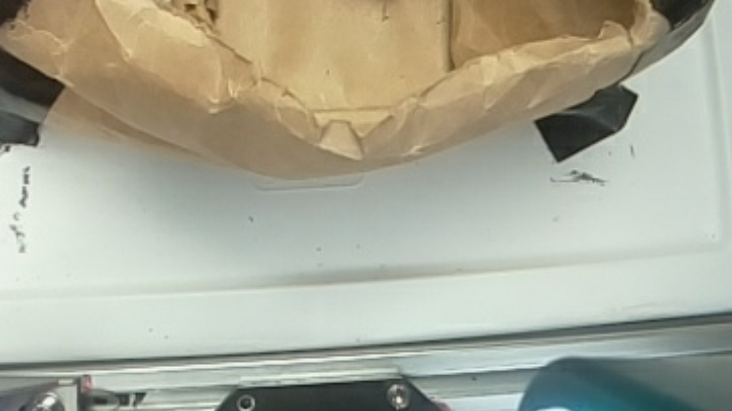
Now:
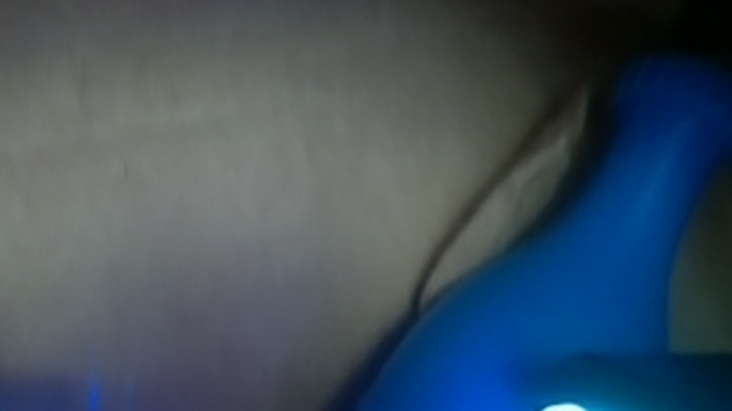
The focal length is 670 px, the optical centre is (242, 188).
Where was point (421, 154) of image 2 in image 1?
out of view
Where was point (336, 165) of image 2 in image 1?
out of view
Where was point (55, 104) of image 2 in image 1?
out of view
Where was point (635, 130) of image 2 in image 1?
out of view
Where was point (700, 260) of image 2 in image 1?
out of view
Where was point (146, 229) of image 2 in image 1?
out of view
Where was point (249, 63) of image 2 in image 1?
out of view
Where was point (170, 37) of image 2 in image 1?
out of view
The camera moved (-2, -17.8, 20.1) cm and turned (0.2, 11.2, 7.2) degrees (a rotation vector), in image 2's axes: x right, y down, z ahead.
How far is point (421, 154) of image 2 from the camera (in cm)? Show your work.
Same point in image 1: out of view, so can't triangulate
Depth ~ 9.8 cm
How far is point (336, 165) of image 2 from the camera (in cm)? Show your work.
Same point in image 1: out of view, so can't triangulate
Depth ~ 9.6 cm
